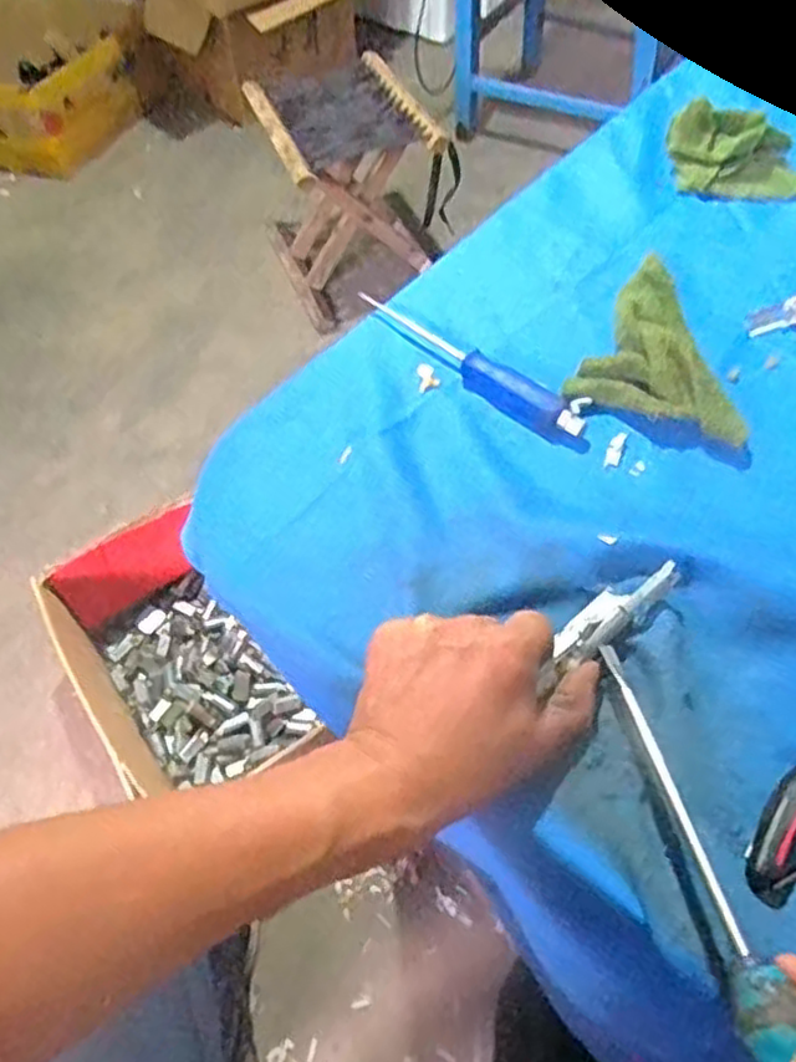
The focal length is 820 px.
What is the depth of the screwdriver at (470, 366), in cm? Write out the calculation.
Edge pixels: (362, 300), (585, 429)
Real size across the view ≈ 16.6 cm
Size in the image = sqrt((585 - 362)^2 + (429 - 300)^2) = 258 px
Depth = focal length * real size / size in the image = 820 * 16.6 / 258 = 52.8 cm
